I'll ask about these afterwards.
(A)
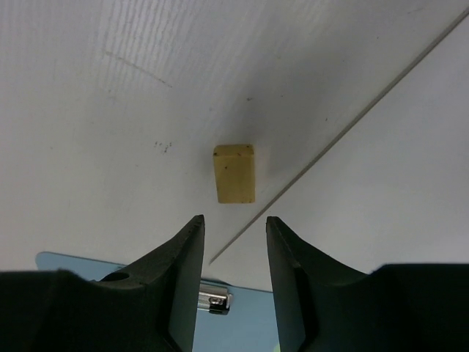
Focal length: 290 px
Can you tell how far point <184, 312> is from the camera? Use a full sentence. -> The camera sees point <184, 312> at a depth of 0.090 m.
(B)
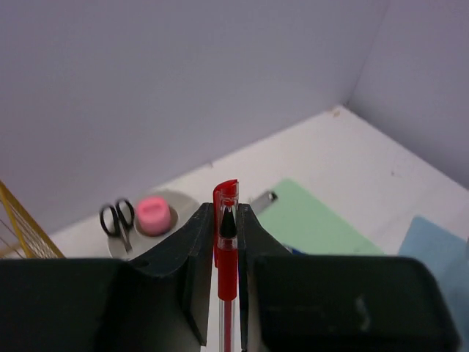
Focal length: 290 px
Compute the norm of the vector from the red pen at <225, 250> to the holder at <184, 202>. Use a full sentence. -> As the crow flies, the red pen at <225, 250> to the holder at <184, 202> is 0.329 m.
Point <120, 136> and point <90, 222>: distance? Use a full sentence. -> As the crow flies, point <120, 136> to point <90, 222> is 0.182 m.
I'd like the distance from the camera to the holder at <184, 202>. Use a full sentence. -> The holder at <184, 202> lies at roughly 0.452 m from the camera.
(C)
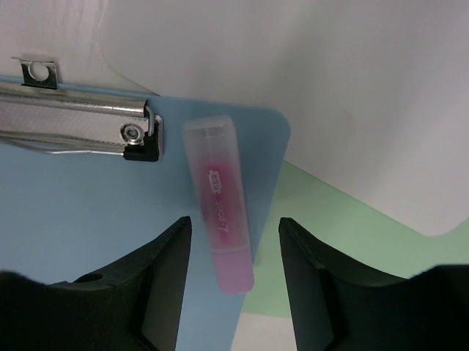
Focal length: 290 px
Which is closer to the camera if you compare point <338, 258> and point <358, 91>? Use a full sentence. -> Measured from the camera, the closer of point <338, 258> and point <358, 91> is point <338, 258>.
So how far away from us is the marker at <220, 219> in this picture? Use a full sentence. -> Relative to the camera, the marker at <220, 219> sits at a depth of 0.146 m.
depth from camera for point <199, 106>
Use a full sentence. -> Point <199, 106> sits 0.127 m from the camera.
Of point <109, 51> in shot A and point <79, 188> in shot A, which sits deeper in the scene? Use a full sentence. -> Between point <109, 51> in shot A and point <79, 188> in shot A, the one lying at greater depth is point <79, 188> in shot A.
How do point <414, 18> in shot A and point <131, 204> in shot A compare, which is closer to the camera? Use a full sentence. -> Between point <414, 18> in shot A and point <131, 204> in shot A, the one closer to the camera is point <414, 18> in shot A.
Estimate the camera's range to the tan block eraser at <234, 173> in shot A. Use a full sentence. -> The photo places the tan block eraser at <234, 173> in shot A at a depth of 0.155 m.
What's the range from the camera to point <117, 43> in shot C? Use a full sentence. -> The camera is separated from point <117, 43> in shot C by 0.111 m.
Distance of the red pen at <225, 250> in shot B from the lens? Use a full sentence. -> From the lens, the red pen at <225, 250> in shot B is about 0.133 m away.
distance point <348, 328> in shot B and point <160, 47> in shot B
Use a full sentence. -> Measured point to point, point <348, 328> in shot B and point <160, 47> in shot B are 0.439 m apart.
